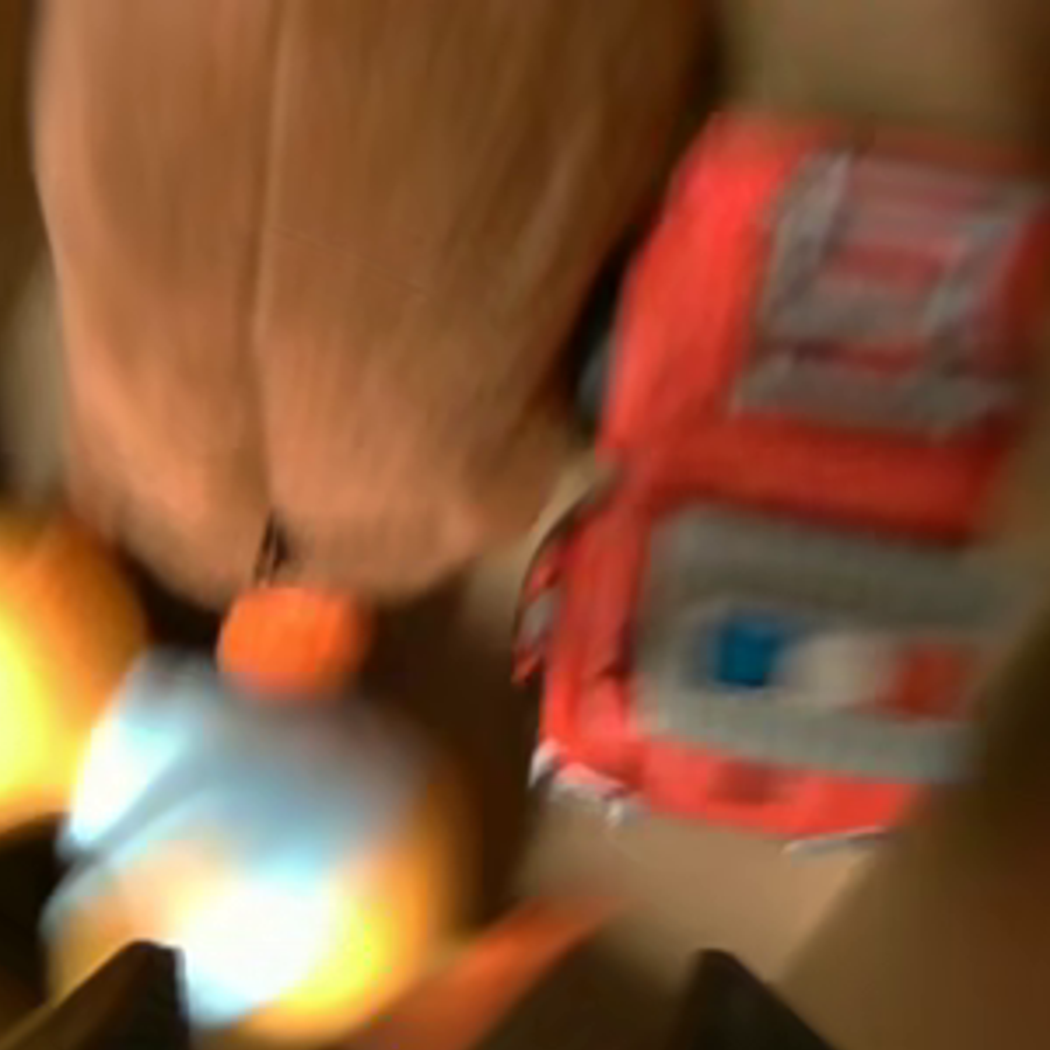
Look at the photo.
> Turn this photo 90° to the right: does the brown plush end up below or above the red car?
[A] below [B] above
B
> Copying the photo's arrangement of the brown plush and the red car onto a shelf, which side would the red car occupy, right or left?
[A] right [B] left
A
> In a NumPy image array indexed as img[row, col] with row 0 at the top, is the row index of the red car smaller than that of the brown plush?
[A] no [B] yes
A
